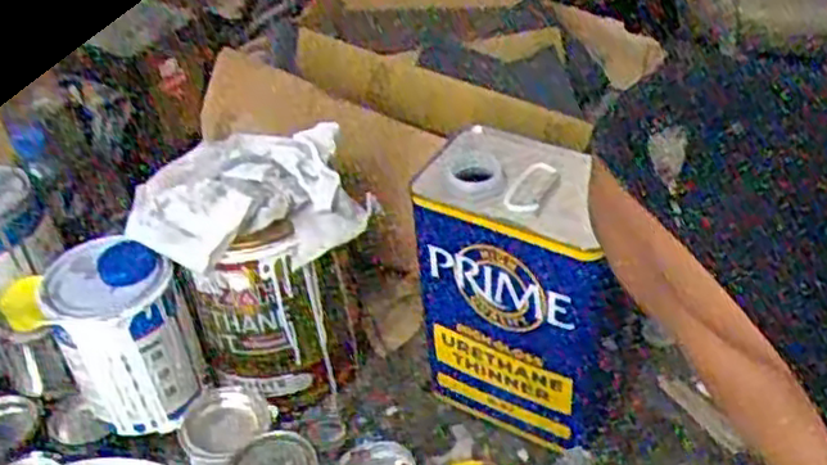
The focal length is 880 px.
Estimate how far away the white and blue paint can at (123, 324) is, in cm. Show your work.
Edge pixels: (91, 239), (159, 433)
True size ≈ 17.2 cm
Apparent size = √((159 − 91)² + (433 − 239)²) = 206 px
Distance = focal length × true size ÷ apparent size = 880 × 17.2 ÷ 206 = 73.5 cm
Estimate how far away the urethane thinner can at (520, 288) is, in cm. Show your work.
Edge pixels: (506, 131), (541, 445)
True size ≈ 26.8 cm
Apparent size = √((541 − 506)² + (445 − 131)²) = 316 px
Distance = focal length × true size ÷ apparent size = 880 × 26.8 ÷ 316 = 74.6 cm
